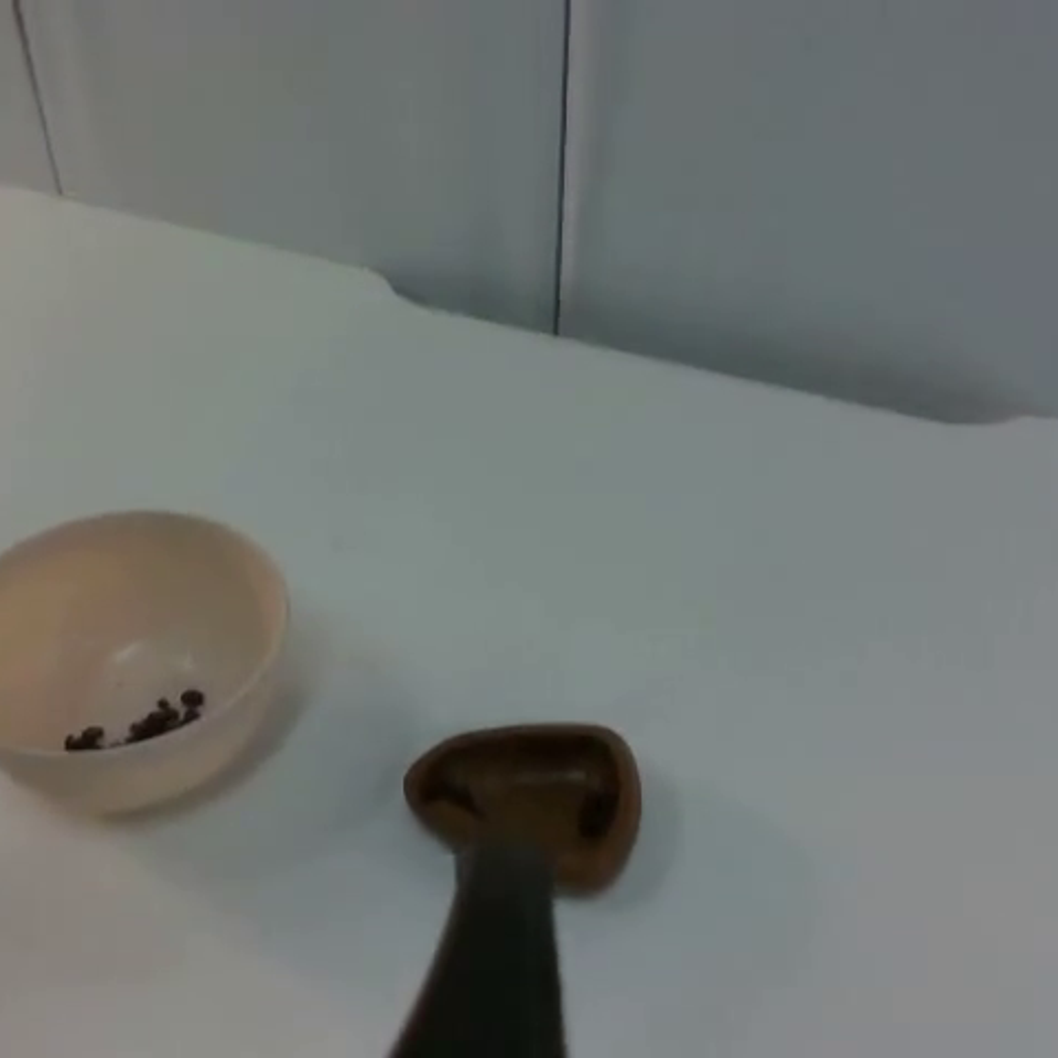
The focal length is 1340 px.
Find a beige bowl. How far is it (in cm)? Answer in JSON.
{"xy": [106, 616], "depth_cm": 61.8}
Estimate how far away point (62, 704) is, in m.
0.604
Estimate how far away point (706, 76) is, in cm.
71.1
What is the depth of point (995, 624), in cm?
62.6
